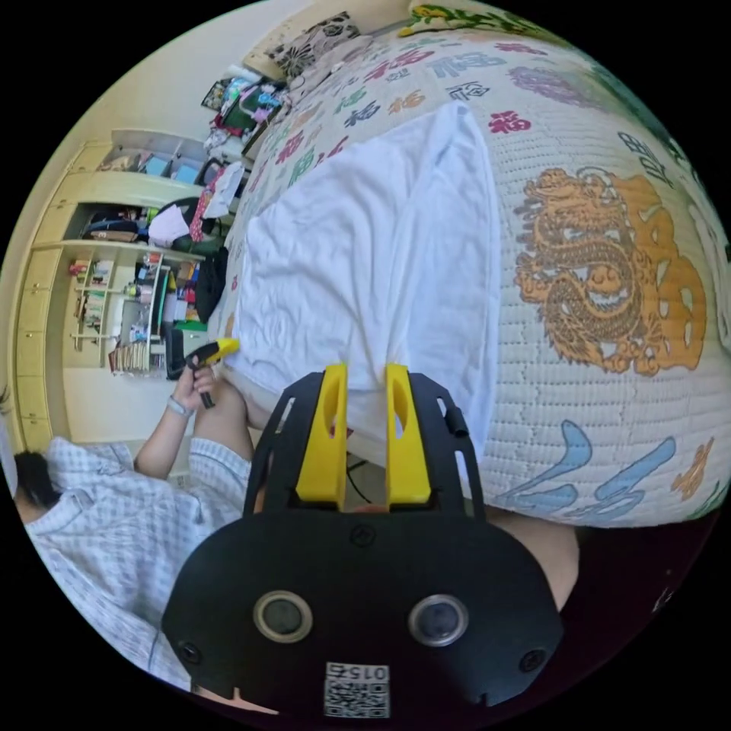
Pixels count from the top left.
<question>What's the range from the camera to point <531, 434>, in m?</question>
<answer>approximately 0.098 meters</answer>
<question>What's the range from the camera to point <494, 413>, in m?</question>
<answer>approximately 0.114 meters</answer>
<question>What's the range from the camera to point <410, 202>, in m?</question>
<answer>approximately 0.142 meters</answer>
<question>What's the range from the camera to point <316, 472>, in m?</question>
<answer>approximately 0.064 meters</answer>
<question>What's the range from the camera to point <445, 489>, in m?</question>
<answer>approximately 0.059 meters</answer>
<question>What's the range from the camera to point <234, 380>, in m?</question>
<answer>approximately 0.434 meters</answer>
